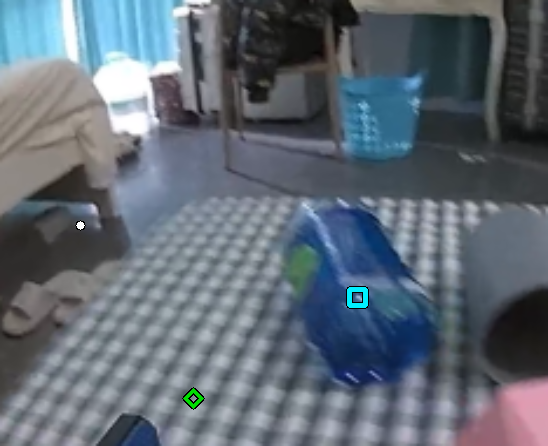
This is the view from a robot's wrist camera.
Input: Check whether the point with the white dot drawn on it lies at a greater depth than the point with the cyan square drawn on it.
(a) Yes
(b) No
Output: a
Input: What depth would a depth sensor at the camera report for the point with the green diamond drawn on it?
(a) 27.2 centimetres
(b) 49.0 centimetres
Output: a
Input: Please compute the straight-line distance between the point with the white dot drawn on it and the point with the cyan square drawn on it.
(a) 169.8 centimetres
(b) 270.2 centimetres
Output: a
